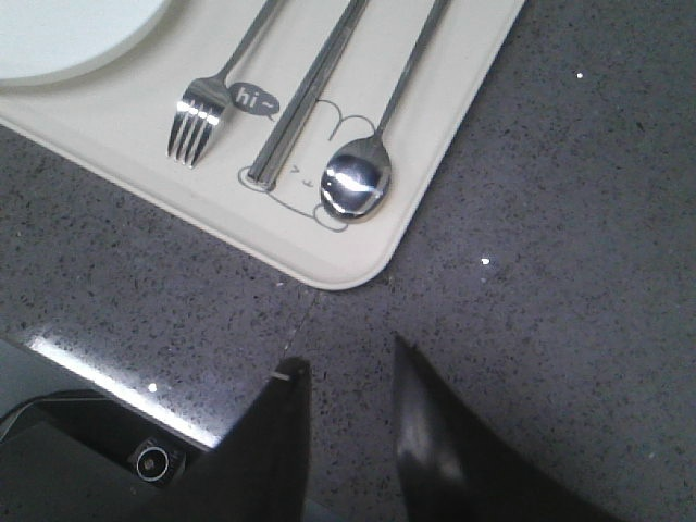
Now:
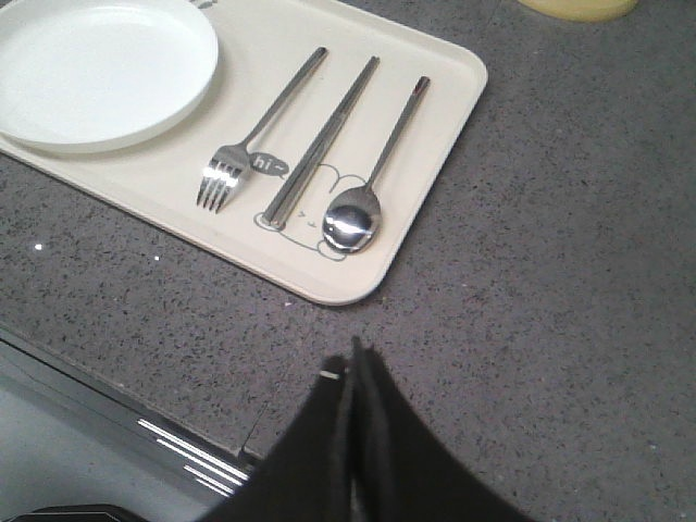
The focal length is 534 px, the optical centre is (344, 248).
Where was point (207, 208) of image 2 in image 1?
[180, 161]
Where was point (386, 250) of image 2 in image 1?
[397, 218]
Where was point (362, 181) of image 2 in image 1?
[370, 125]
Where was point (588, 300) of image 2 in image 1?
[628, 281]
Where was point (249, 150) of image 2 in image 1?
[229, 82]
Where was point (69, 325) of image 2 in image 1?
[27, 309]
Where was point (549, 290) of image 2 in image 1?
[584, 268]
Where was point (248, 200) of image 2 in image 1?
[230, 150]
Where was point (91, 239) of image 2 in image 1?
[45, 200]
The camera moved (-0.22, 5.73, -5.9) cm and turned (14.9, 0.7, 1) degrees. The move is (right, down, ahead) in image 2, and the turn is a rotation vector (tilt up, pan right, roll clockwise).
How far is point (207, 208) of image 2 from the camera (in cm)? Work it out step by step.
Match in image 1: (180, 161)
Lens distortion: small
Corrected for the turn = (180, 161) rotated by (-14.9, -0.7, -1) degrees = (174, 304)
Shift in y = 304 - 208 = 96 px
Pixels from centre = 304 - 248 = 56 px
Depth = (focal length · move down - pixels from centre · move ahead) / shift = (534 · 5.73 - 56 · (-5.9)) / 96 = (3059.82 - (-330.4)) / 96 = 3390.22 / 96 = 35.3 cm
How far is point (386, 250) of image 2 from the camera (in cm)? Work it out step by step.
Match in image 1: (397, 218)
Lens distortion: small
Corrected for the turn = (397, 218) rotated by (-14.9, -0.7, -1) degrees = (392, 357)
Shift in y = 357 - 250 = 107 px
Pixels from centre = 357 - 248 = 109 px
Depth = (focal length · move down - pixels from centre · move ahead) / shift = (534 · 5.73 - 109 · (-5.9)) / 107 = (3059.82 - (-643.1)) / 107 = 3702.92 / 107 = 34.6 cm
